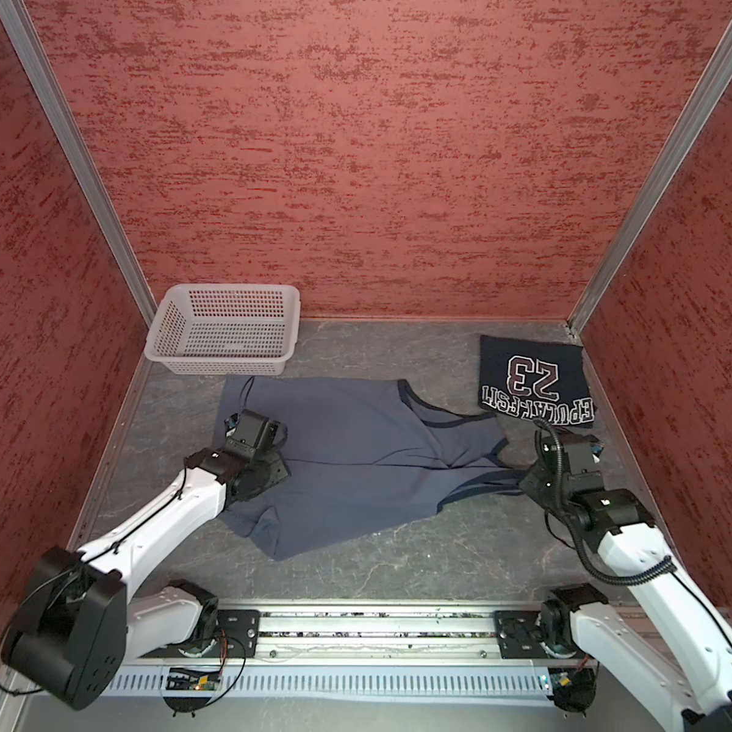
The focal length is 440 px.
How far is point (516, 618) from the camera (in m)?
0.766
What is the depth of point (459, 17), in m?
0.731
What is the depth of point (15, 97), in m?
0.755
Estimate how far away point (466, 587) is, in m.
0.808
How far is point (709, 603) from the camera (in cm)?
46.6
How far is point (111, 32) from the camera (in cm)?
75.2
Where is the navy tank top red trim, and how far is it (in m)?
(547, 382), 1.083 m
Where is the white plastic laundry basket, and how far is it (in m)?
(237, 330), 1.205 m
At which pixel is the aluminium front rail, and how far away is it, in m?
(290, 634), 0.765 m
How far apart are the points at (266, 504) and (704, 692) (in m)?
0.686
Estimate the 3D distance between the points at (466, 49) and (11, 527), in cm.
112.3
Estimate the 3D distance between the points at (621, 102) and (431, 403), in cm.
71.0
